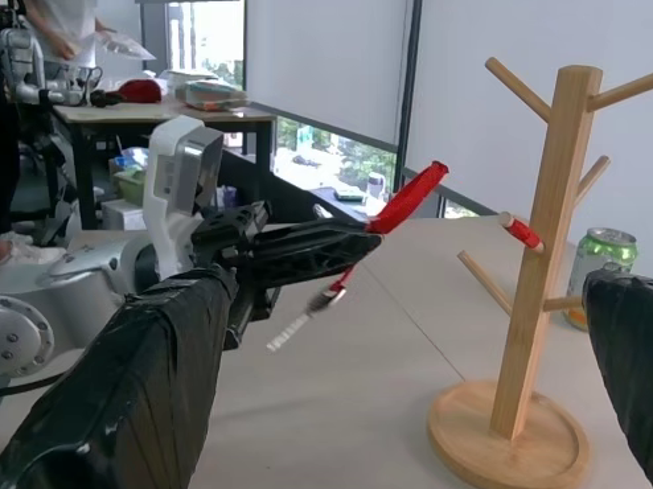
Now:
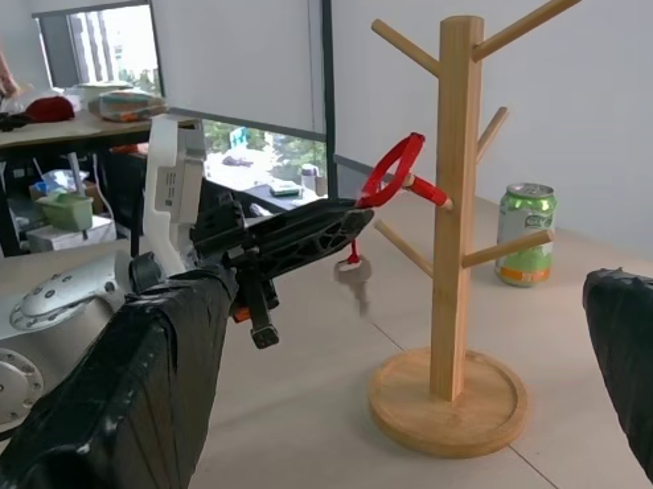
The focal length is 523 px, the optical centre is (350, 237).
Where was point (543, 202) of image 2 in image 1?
[624, 251]
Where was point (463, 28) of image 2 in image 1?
[582, 78]
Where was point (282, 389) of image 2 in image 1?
[342, 399]
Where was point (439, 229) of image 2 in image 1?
[525, 270]
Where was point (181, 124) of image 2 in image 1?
moved
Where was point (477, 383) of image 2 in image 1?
[538, 427]
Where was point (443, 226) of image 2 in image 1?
[529, 268]
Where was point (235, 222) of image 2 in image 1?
moved
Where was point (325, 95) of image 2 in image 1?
[404, 109]
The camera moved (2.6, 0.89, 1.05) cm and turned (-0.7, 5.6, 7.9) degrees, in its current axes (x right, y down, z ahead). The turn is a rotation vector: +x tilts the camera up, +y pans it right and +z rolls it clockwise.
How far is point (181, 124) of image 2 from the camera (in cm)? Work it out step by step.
Same point in image 1: it moved, so can't triangulate
Estimated depth ≈ 28.2 cm
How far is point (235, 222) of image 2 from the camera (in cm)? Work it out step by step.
Same point in image 1: it moved, so can't triangulate
Estimated depth ≈ 27.6 cm
